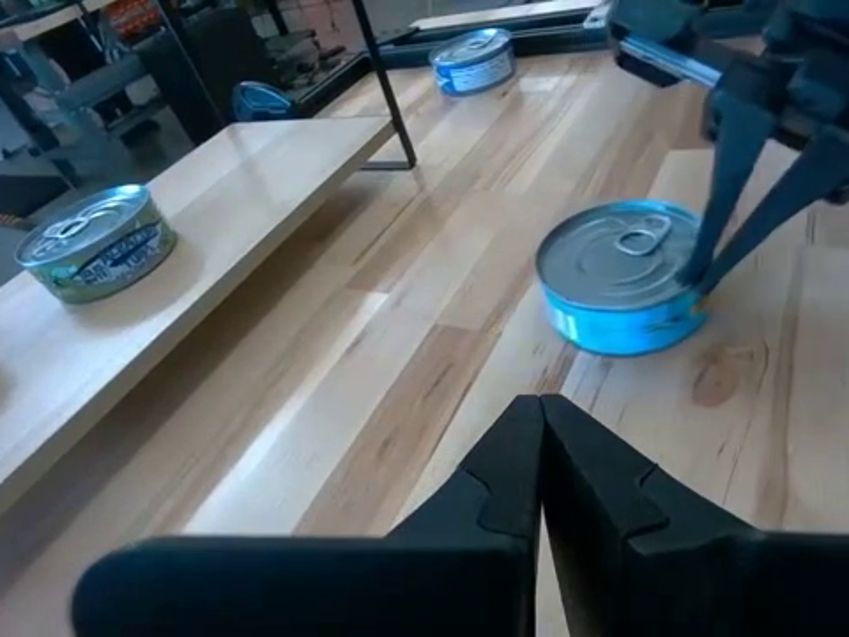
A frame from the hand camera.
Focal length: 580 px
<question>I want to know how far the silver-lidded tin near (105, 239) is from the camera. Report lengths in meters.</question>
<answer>0.346 meters.</answer>
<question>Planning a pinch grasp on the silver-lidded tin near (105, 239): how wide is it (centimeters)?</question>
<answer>8.0 centimeters.</answer>
